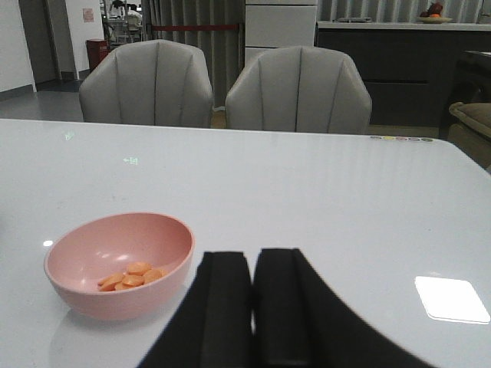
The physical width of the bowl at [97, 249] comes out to 0.128 meters.
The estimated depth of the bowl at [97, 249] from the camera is 0.406 meters.
